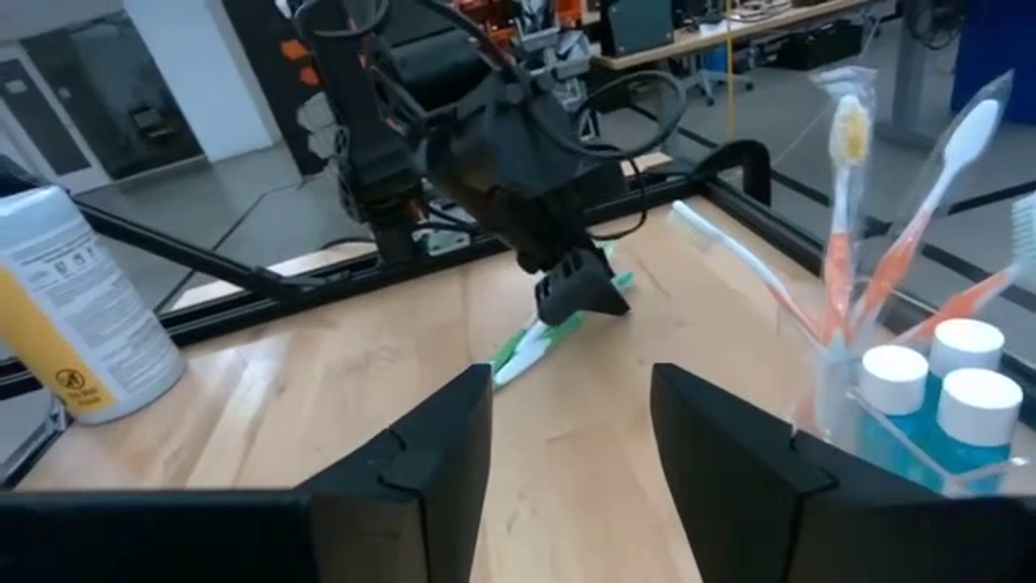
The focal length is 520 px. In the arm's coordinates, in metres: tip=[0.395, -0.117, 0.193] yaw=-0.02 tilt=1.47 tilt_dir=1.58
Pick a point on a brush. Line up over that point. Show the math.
Brush: pixel (965, 305)
Spot straight below the gripper: below the image
Offset right in the image ≈ 0.171 m
Offset up in the image ≈ 0.111 m
Image right, in the arm's axes = (cos(yaw), sin(yaw)) = (cos(-0.02), sin(-0.02)) = (1.000, -0.020)
Image up, in the arm's axes = (-sin(yaw), cos(yaw)) = (0.020, 1.000)
Move = offset right × image right + offset up × image up = 0.171 × (1.000, -0.020) + 0.111 × (0.020, 1.000) = (0.173, 0.108) m
Target = tip + move = (0.395, -0.117) + (0.173, 0.108) = (0.568, -0.009) m
Length of the move = √(0.173² + 0.108²) = 0.204 m
Lined up before the move (within 0.02 m)? 0.204 ≥ 0.02, so no
